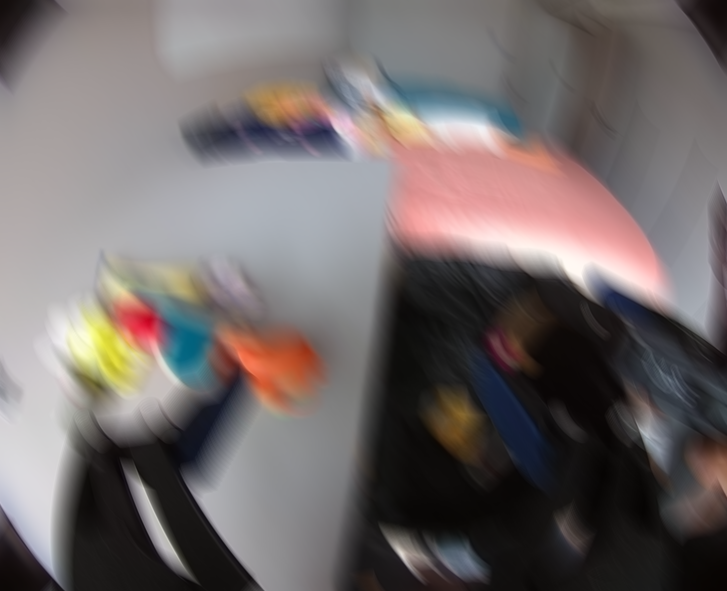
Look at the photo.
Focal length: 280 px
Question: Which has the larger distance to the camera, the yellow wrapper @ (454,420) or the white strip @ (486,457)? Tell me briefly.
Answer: The more distant is the yellow wrapper.

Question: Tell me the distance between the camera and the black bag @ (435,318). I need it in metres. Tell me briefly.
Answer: The depth is 0.473 m.

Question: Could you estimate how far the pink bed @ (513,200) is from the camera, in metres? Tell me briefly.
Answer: It's roughly 0.965 m from the lens.

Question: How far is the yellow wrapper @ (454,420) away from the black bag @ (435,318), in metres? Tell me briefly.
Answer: About 0.180 m.

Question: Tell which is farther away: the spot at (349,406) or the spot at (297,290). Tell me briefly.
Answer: The more distant is the spot at (297,290).

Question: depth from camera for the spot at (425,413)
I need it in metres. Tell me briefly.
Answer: The spot at (425,413) sits about 0.440 m away.

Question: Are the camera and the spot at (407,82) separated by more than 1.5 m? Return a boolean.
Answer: True

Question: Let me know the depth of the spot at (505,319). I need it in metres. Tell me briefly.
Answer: Depth: 0.481 m.

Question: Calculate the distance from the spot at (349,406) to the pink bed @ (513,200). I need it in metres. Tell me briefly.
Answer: Just about 1.082 m.

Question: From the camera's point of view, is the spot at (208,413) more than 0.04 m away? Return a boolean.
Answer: True

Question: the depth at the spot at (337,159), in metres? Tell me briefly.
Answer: The camera is 0.421 m from the spot at (337,159).

